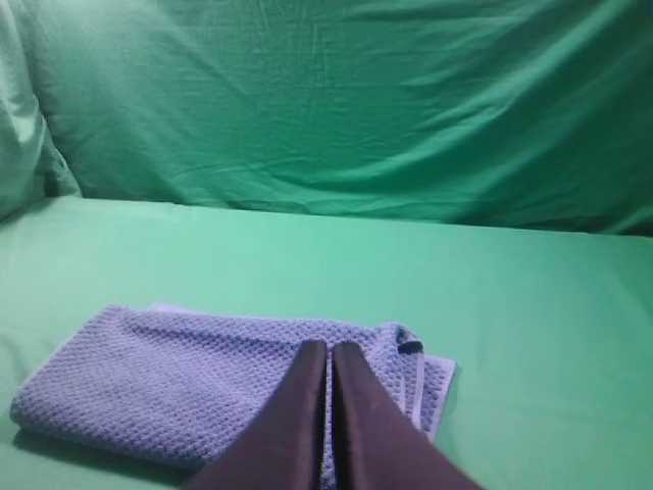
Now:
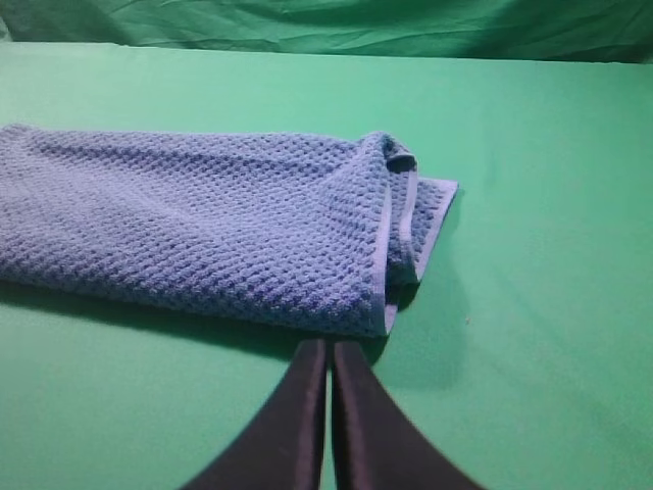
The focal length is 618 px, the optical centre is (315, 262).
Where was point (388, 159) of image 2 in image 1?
[401, 344]
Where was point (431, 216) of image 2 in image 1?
[436, 397]
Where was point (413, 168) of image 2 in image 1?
[421, 351]
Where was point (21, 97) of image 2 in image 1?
[100, 264]
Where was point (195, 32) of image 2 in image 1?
[237, 194]
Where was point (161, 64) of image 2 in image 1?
[211, 230]
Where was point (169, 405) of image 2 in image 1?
out of view
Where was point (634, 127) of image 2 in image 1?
[595, 305]
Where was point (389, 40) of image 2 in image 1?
[398, 205]
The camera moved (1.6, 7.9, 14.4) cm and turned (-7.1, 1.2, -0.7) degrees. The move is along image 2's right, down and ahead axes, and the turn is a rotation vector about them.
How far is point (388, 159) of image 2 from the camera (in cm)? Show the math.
Same point in image 1: (401, 344)
Lens distortion: small
With the camera's turn undone = (401, 344) rotated by (7.1, -1.2, 0.7) degrees = (387, 268)
Shift in y = 268 - 159 = 109 px
Pixels from centre = 268 - 262 = 6 px
Depth = (focal length · move down - pixels from centre · move ahead) / shift = (618 · 7.9 - 6 · 14.4) / 109 = (4882.2 - 86.4) / 109 = 4795.8 / 109 = 44.0 cm
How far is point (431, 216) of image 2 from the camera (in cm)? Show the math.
Same point in image 1: (436, 397)
Lens distortion: small
With the camera's turn undone = (436, 397) rotated by (7.1, -1.2, 0.7) degrees = (419, 319)
Shift in y = 319 - 216 = 103 px
Pixels from centre = 319 - 262 = 57 px
Depth = (focal length · move down - pixels from centre · move ahead) / shift = (618 · 7.9 - 57 · 14.4) / 103 = (4882.2 - 820.8) / 103 = 4061.4 / 103 = 39.4 cm
